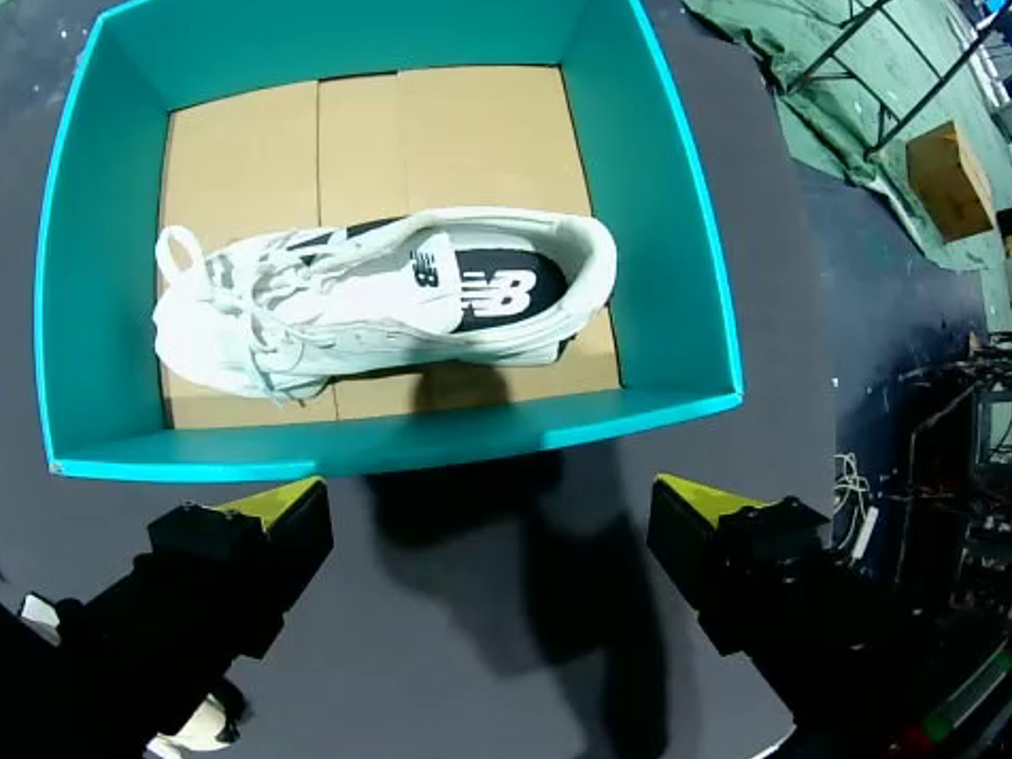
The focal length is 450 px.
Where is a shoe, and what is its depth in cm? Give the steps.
Position in the image: (275, 313)
Edges: (380, 222), (390, 366)
Size in the image = sqrt((390 - 380)^2 + (366 - 222)^2) = 144 px
Actual size: about 7.4 cm
Depth = focal length * actual size / size in the image = 450 * 7.4 / 144 = 23.1 cm
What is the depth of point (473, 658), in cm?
29.4
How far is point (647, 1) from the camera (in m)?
1.347
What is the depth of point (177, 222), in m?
0.291
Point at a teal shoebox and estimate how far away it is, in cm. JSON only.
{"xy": [360, 9], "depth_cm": 25.2}
